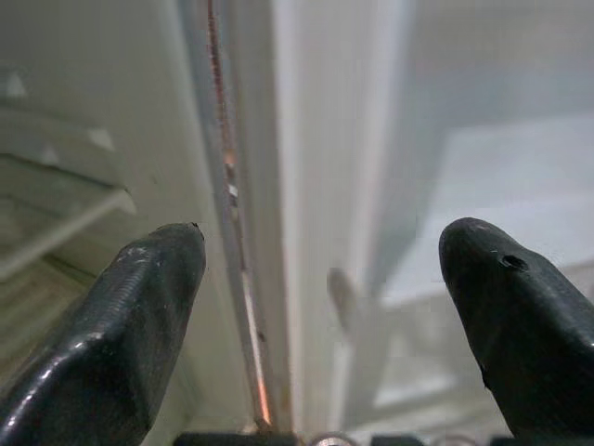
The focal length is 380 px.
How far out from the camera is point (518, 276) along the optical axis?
7.0 centimetres

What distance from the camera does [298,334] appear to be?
0.353 meters

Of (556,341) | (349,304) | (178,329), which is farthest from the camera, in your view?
(349,304)

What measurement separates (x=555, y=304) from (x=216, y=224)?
0.843ft

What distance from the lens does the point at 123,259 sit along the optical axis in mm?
72

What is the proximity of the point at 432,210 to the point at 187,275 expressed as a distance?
0.241 metres

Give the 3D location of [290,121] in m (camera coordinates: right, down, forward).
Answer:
(-0.005, -0.056, 0.210)

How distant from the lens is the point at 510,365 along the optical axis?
0.071 metres

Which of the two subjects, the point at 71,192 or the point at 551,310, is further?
the point at 71,192

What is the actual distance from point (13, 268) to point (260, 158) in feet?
0.688

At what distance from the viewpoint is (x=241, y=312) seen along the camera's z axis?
361mm

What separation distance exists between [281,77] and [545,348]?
169 mm

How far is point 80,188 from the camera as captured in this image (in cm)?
34.1

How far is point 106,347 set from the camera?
56 mm

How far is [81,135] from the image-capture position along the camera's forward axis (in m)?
0.297

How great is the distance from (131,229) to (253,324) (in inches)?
5.84

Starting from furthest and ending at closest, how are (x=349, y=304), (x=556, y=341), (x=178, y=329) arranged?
(x=349, y=304)
(x=178, y=329)
(x=556, y=341)

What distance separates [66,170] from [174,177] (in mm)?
132

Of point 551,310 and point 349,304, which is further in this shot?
point 349,304

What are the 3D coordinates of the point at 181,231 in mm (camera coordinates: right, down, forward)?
(-29, 2, 92)

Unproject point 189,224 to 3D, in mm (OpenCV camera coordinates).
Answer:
(-30, 1, 101)

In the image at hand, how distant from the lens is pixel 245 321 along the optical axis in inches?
14.54
